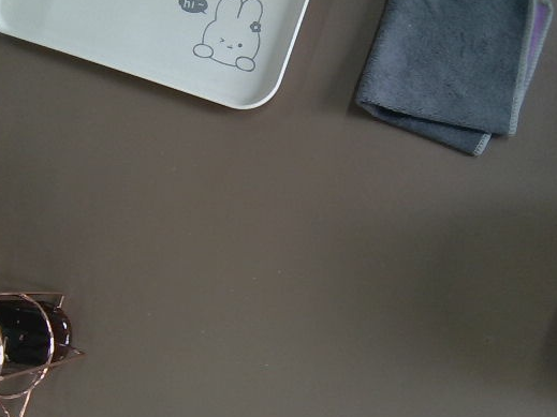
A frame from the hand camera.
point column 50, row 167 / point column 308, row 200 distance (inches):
9.8
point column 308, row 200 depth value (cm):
43.1
